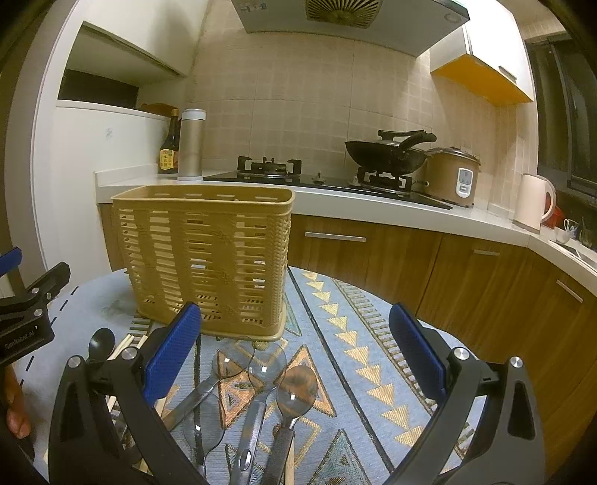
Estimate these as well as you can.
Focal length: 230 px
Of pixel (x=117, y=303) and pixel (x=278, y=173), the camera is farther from pixel (x=278, y=173).
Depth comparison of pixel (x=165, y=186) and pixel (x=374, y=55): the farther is pixel (x=374, y=55).
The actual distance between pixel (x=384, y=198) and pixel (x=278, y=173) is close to 14.3 inches.
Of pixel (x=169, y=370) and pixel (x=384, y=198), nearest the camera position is pixel (x=169, y=370).
